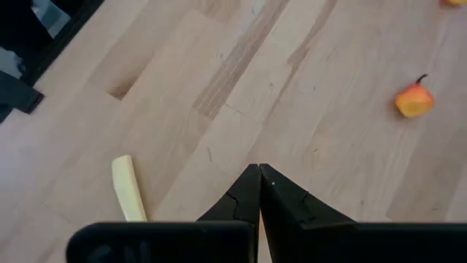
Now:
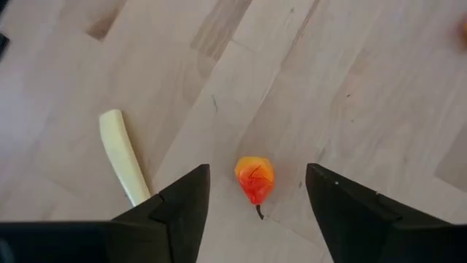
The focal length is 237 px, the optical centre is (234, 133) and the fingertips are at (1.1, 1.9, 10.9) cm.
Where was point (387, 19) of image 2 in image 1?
[341, 95]
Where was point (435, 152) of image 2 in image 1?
[385, 196]
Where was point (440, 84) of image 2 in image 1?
[384, 143]
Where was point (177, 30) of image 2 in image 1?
[182, 95]
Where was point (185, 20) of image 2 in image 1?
[189, 87]
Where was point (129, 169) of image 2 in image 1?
[134, 206]
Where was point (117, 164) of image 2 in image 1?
[123, 200]
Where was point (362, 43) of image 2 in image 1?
[323, 112]
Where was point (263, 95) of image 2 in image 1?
[248, 148]
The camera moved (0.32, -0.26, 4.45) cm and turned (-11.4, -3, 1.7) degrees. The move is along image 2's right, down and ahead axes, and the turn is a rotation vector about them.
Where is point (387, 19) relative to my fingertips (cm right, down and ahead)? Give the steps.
Same point in image 1: (341, 95)
Lens distortion: small
With the camera's turn undone = (341, 95) rotated by (11.4, 3, -1.7) degrees = (361, 39)
Disparity in x = 361 − 387 = -26 px
Pixels from centre = 361 − 234 = 127 px
Depth = (focal length × move right − pixels from centre × move ahead) / disparity = (237 × 0.32 − 127 × 4.45) / (-26) = (75.84 − 565.15) / (-26) = -489.31 / (-26) = 18.8 cm
Right of the camera ≈ 12.3 cm
Down from the camera ≈ -9.2 cm
From the fingertips = (right, down, depth) − fingertips = (12.3, -9.2, 18.8) − (1.1, 1.9, 10.9) = (11.2, -11.1, 7.9) cm
Between the fingers? no
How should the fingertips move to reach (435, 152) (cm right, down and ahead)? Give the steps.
Same point in image 1: (385, 196)
Lens distortion: small
With the camera's turn undone = (385, 196) rotated by (11.4, 3, -1.7) degrees = (399, 144)
Disparity in x = 399 − 435 = -36 px
Pixels from centre = 399 − 234 = 165 px
Depth = (focal length × move right − pixels from centre × move ahead) / disparity = (237 × 0.32 − 165 × 4.45) / (-36) = (75.84 − 734.25) / (-36) = -658.41 / (-36) = 18.3 cm
Right of the camera ≈ 15.7 cm
Down from the camera ≈ 1.4 cm
From the fingertips = (right, down, depth) − fingertips = (15.7, 1.4, 18.3) − (1.1, 1.9, 10.9) = (14.6, -0.5, 7.4) cm
Between the fingers? no
